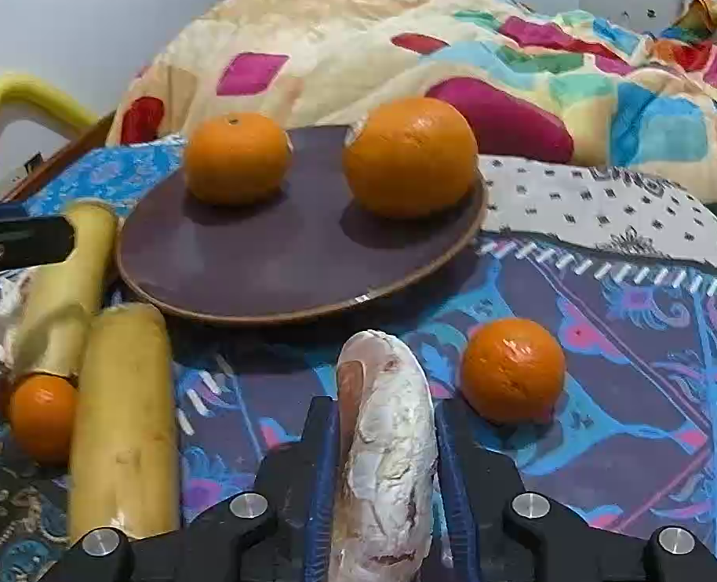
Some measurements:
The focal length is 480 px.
The camera sees the spot at <587, 158> at a depth of 42.6 cm.
The estimated depth of the spot at <534, 339> from the camera is 15.1 cm.
Seen from the camera, of the spot at <368, 105> and the spot at <200, 342> the further one is the spot at <368, 105>.
Depth-wise, the spot at <454, 53> exceeds the spot at <354, 179> by 25.9 cm.
From the look of it, the spot at <103, 174> is 35.4 cm from the camera.
The 3D distance between the spot at <587, 158> and the spot at <354, 179> comes to 31.1 cm.
